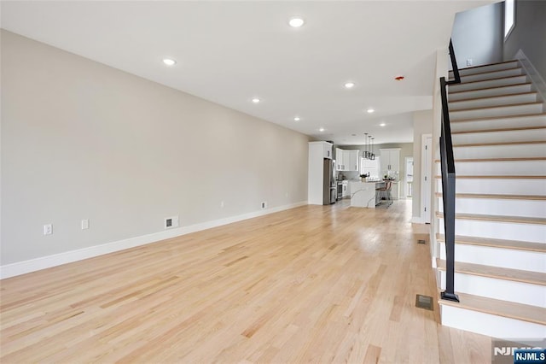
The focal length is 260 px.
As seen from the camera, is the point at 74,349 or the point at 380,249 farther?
the point at 380,249

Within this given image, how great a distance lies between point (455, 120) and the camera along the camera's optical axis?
382 centimetres

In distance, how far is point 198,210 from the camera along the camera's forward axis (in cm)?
512

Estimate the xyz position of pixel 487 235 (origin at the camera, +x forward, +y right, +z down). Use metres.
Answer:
(2.27, 1.86, 0.46)

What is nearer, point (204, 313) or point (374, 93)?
point (204, 313)

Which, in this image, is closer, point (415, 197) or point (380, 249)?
point (380, 249)

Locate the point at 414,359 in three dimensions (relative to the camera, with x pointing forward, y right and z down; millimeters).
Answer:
(1574, 852, 1068)

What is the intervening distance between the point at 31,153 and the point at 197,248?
90.1 inches

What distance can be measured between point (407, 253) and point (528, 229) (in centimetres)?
178

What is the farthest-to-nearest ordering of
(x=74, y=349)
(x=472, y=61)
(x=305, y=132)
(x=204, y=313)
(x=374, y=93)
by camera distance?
1. (x=305, y=132)
2. (x=472, y=61)
3. (x=374, y=93)
4. (x=204, y=313)
5. (x=74, y=349)

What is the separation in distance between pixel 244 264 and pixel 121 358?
1760 millimetres

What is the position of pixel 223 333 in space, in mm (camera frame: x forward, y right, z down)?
(1831, -344, 1063)

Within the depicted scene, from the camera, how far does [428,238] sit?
182 inches

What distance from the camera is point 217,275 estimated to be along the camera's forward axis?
288cm

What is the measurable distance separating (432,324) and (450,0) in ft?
8.62

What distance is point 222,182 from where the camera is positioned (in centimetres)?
573

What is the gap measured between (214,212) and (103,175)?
7.69ft

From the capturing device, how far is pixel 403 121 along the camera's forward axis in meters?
7.27

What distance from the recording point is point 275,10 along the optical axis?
2387 mm

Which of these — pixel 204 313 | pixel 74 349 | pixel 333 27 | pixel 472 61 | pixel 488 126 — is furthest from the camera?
pixel 472 61

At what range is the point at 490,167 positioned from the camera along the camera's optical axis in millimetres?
2814

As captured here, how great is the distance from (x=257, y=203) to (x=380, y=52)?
15.5 ft

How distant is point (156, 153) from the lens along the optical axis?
14.1ft
